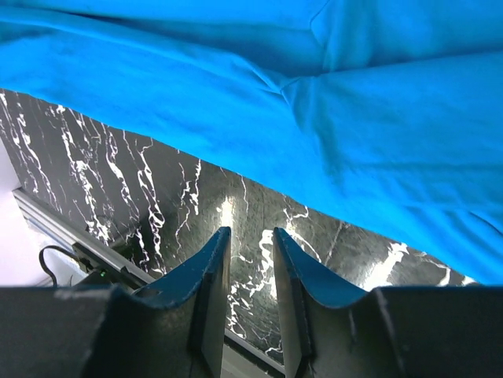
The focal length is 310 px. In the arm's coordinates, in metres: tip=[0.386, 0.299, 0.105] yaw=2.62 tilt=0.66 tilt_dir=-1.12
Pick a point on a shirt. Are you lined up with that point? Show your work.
Shirt: pixel (314, 102)
Spot straight below the gripper: (316, 171)
Offset right in the picture ≈ 0.002 m
Offset up in the picture ≈ 0.049 m
Picture right, in the arm's axes = (cos(yaw), sin(yaw)) = (cos(2.62), sin(2.62)) = (-0.867, 0.498)
Picture up, in the arm's axes = (-sin(yaw), cos(yaw)) = (-0.498, -0.867)
Move = offset right × picture right + offset up × picture up = 0.002 × (-0.867, 0.498) + 0.049 × (-0.498, -0.867) = (-0.026, -0.041) m
New position = tip + move = (0.386, 0.299) + (-0.026, -0.041) = (0.360, 0.258) m
Distance to move = √((-0.026)² + (-0.041)²) = 0.049 m
Lined up (within 0.02 m)? 0.049 ≥ 0.02, so no
